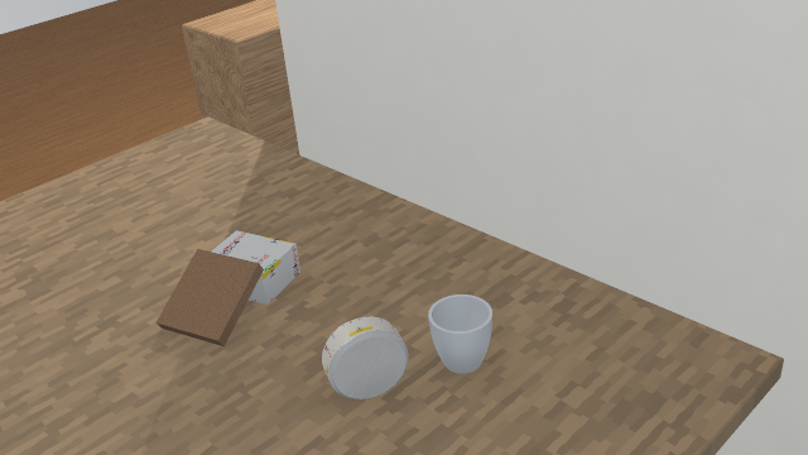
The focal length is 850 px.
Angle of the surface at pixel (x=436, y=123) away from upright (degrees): 0 deg
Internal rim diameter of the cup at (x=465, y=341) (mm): 60 mm
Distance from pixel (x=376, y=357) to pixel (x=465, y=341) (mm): 92 mm
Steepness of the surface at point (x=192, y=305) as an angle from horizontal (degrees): 27 deg
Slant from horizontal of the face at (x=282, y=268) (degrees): 89 deg
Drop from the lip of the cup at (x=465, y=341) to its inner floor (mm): 60 mm
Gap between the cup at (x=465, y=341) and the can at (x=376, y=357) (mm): 32 mm
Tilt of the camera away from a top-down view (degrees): 59 deg
